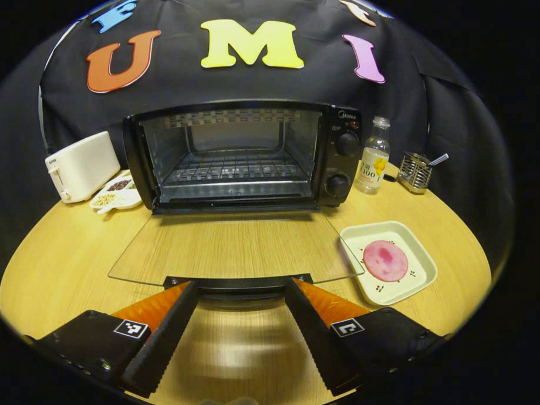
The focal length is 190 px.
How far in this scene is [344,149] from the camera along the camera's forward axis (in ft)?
0.74

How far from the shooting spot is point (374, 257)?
218 mm

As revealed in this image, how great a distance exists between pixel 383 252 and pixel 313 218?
0.414ft

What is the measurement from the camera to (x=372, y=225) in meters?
0.26

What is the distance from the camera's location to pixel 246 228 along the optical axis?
26.4 cm

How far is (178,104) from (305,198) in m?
0.49

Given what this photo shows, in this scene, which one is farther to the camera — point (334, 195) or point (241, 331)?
point (334, 195)

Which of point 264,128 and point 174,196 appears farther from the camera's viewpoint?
point 264,128

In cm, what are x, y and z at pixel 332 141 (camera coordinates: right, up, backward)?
(8.4, 8.9, -22.5)

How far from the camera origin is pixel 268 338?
130 millimetres

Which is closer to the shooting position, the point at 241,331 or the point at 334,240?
the point at 241,331

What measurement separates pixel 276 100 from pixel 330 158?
0.366 feet

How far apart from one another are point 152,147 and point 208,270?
208 mm

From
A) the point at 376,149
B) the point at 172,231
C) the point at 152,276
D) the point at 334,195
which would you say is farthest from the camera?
the point at 376,149

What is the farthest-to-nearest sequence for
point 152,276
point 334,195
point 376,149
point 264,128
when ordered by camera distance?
point 264,128 > point 376,149 > point 334,195 > point 152,276

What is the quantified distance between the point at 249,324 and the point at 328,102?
690mm

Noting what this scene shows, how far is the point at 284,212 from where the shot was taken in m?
0.30

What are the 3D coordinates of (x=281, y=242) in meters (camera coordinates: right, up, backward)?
(0.016, -0.059, -0.244)

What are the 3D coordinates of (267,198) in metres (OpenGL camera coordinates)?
(-0.003, 0.006, -0.272)

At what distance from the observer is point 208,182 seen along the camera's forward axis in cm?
28.6

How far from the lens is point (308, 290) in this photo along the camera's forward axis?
0.12 m

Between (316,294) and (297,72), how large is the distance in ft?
2.16

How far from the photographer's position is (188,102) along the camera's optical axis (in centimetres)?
44.9
